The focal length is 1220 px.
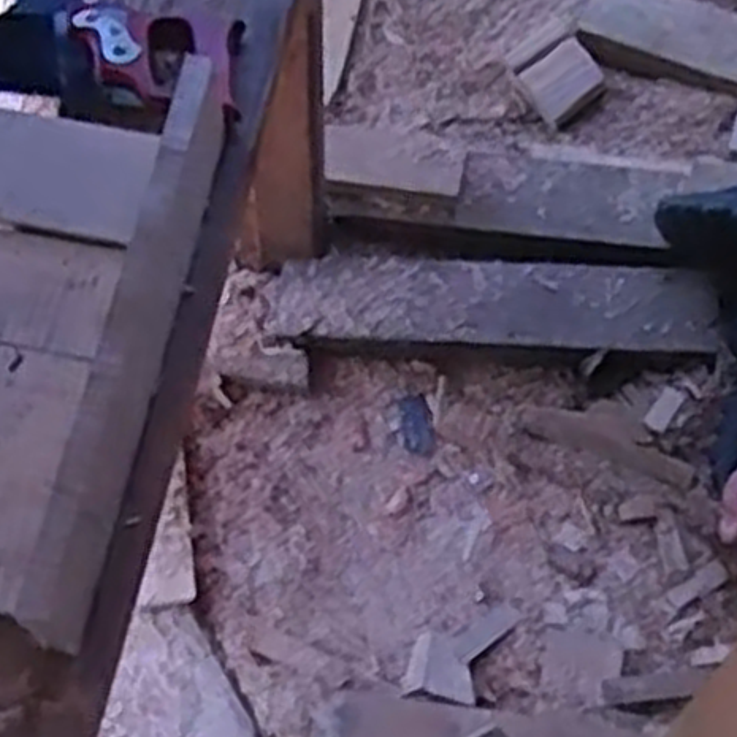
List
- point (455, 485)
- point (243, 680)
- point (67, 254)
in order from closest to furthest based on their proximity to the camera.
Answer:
point (67, 254) → point (243, 680) → point (455, 485)

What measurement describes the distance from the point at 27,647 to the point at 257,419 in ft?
2.57

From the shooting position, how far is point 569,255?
5.213 ft

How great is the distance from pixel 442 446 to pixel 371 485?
104mm

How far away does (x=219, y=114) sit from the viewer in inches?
36.19

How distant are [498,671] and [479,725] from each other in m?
0.11

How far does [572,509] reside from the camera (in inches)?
59.42

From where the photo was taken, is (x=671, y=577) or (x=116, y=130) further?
(x=671, y=577)

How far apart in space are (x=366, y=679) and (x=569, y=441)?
0.40 metres

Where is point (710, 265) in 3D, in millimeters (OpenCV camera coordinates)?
(431, -130, 1523)

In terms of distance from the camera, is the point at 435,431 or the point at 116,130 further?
the point at 435,431

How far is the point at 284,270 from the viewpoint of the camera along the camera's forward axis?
1599 mm

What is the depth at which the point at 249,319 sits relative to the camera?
160.3 cm

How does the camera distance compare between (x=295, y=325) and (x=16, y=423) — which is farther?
(x=295, y=325)

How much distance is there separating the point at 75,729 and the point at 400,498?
81.7cm

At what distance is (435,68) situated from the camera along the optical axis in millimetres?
1782

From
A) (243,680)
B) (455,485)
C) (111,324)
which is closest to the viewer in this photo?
(111,324)

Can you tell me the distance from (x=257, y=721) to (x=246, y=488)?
0.30 metres

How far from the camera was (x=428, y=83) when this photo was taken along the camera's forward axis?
1.78 m

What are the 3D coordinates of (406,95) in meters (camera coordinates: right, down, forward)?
(0.056, -0.394, 1.786)

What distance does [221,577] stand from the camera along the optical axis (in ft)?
4.76

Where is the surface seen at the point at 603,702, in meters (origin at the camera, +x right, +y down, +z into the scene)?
(0.267, 0.381, 1.366)

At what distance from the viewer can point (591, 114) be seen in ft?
5.62
